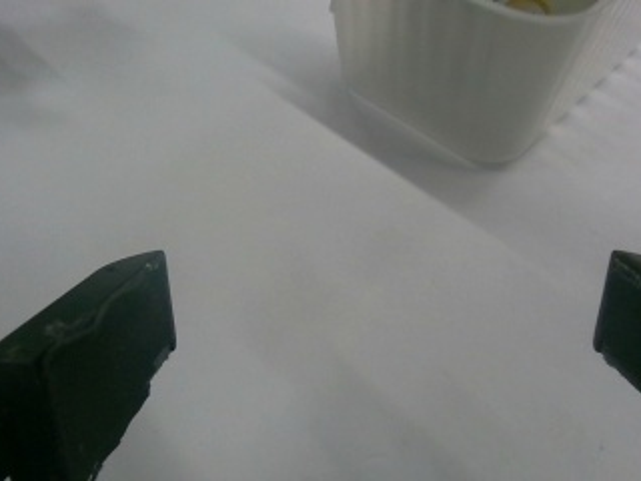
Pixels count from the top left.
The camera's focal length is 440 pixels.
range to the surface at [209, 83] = 30 centimetres.
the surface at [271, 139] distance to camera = 27 centimetres.
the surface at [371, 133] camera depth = 26 centimetres.
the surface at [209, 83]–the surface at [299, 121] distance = 8 centimetres.
